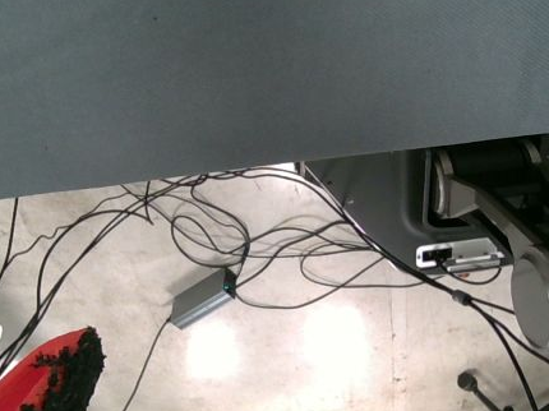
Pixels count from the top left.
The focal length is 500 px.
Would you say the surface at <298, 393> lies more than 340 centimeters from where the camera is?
no
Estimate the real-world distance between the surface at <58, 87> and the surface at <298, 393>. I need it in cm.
178.8 centimeters
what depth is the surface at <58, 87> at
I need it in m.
Somewhere near 0.187 meters.
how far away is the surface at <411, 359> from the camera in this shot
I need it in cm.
Estimated at 170.7 centimeters.
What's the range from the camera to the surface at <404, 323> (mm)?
1593 millimeters from the camera.
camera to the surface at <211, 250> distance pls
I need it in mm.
The surface at <211, 250> sits about 1383 millimeters away.
